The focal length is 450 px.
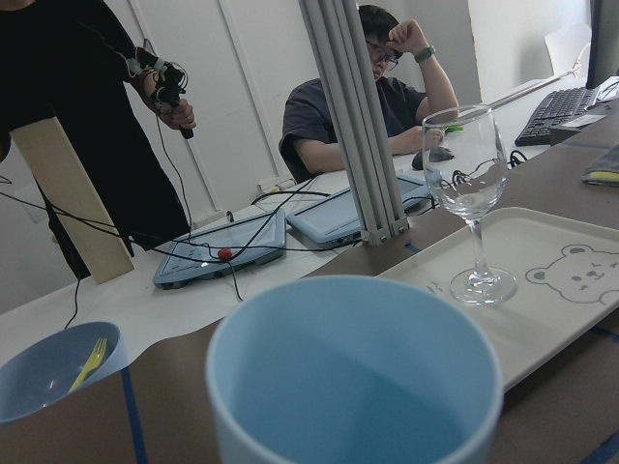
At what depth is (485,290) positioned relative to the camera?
0.481 meters

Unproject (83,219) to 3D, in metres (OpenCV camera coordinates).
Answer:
(-0.507, -0.033, 1.008)

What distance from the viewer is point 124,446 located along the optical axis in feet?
1.416

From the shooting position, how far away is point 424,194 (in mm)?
915

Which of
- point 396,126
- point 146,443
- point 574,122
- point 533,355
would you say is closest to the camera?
point 533,355

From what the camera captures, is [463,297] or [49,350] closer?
[463,297]

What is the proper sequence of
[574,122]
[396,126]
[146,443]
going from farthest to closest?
[396,126] > [574,122] > [146,443]

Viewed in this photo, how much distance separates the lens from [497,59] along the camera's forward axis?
2.294 m

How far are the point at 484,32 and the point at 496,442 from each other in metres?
2.320

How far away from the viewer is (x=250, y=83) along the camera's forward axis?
2410 millimetres

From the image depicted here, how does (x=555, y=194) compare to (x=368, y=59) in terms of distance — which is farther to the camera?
(x=555, y=194)

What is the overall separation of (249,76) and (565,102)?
161.0cm

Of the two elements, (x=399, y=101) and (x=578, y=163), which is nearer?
(x=578, y=163)

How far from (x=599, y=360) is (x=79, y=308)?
0.957 meters

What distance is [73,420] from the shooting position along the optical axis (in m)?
0.488

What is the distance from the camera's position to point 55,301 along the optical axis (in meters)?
1.051

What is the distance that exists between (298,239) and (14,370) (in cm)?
55.6

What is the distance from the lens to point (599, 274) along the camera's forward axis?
0.460 meters

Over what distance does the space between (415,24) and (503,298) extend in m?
1.148

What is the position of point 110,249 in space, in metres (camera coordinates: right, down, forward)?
(-0.468, 0.036, 1.057)

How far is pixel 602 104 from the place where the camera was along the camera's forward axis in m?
1.013

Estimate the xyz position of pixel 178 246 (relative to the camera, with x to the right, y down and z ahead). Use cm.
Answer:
(-31.1, 2.9, 106.4)

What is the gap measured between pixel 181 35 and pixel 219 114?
1.358ft
